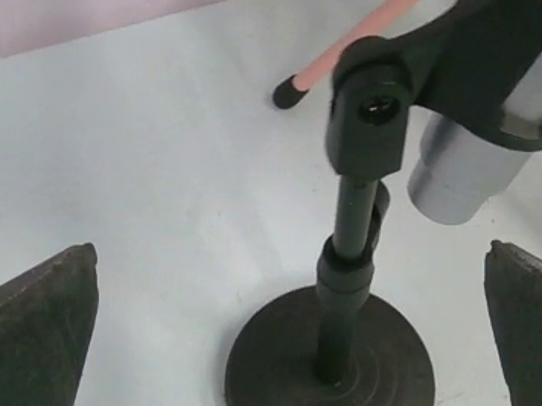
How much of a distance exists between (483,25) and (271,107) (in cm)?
35.6

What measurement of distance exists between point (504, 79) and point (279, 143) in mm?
329

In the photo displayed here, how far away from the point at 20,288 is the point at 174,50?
455 millimetres

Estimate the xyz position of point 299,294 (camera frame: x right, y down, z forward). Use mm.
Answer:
(17, 54, 393)

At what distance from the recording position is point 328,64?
0.463 meters

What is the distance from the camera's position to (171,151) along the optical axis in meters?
0.482

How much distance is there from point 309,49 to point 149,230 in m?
0.210

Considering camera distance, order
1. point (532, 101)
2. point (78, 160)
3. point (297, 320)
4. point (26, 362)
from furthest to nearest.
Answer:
point (78, 160)
point (297, 320)
point (532, 101)
point (26, 362)

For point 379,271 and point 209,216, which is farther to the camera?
point 209,216

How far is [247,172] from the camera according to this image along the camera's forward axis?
1.528 ft

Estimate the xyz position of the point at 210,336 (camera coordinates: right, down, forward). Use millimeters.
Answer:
(-35, 79, 393)

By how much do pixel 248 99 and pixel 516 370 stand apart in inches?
15.93

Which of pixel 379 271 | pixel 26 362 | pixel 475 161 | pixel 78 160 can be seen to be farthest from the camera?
pixel 78 160

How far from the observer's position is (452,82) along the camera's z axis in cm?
16.7

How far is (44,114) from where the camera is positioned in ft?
1.670

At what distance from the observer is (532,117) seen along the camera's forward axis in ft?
0.541

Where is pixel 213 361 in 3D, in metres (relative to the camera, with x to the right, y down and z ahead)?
(-0.032, 0.091, 0.384)

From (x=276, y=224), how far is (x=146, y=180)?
0.100 m

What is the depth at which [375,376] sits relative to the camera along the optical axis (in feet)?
1.176

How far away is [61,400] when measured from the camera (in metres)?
0.129

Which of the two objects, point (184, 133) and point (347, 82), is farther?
point (184, 133)

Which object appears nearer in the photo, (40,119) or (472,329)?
(472,329)

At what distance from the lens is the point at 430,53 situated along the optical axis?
0.165 metres
